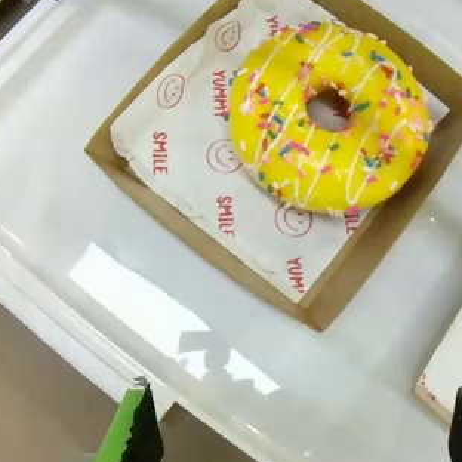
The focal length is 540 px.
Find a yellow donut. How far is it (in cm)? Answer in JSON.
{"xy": [319, 168], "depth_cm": 22.5}
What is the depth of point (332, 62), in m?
0.23
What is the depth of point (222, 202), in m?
0.25
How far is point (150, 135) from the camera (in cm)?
25.2
